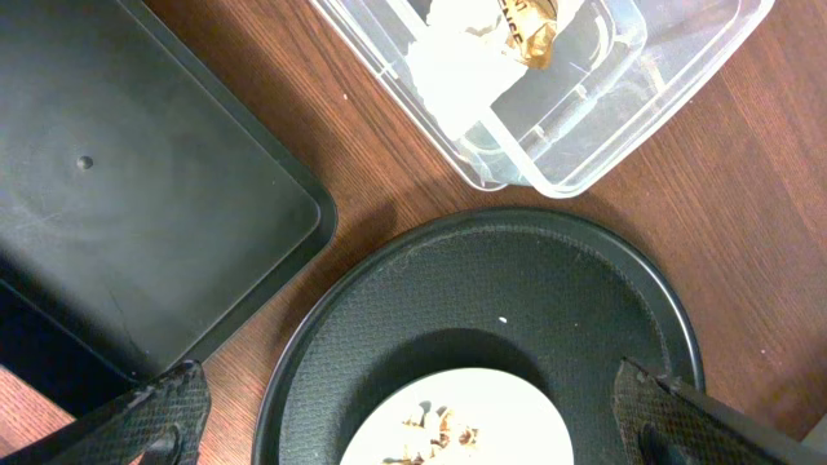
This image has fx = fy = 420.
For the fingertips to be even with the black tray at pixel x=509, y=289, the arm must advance 20.1 cm.
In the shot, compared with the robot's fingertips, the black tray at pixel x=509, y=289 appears higher.
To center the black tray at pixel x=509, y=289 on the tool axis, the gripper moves 7.4 cm to the right and 10.9 cm down.
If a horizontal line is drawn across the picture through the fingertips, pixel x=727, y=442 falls below it.
